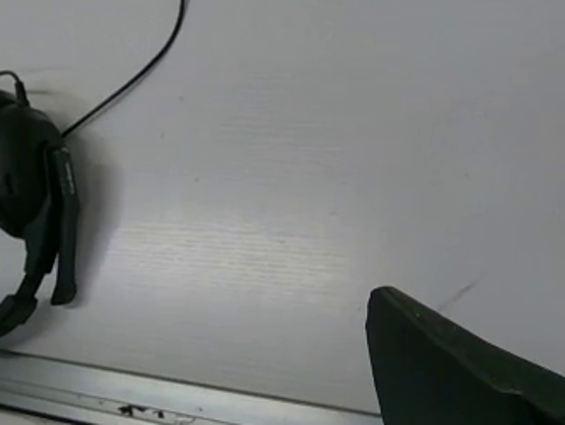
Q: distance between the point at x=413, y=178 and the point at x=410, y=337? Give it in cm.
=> 30.8
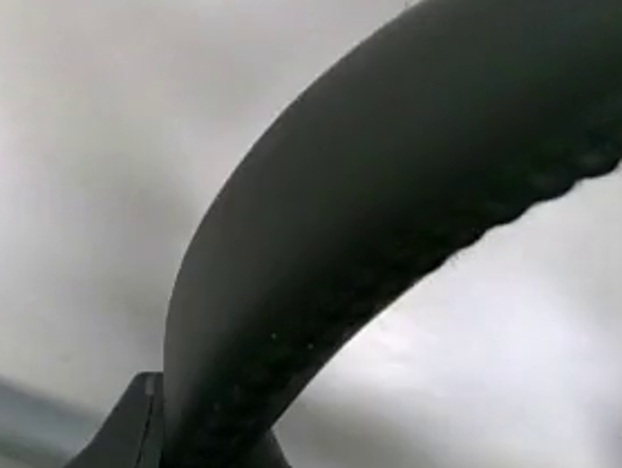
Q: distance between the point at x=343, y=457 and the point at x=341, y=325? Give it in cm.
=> 12.8
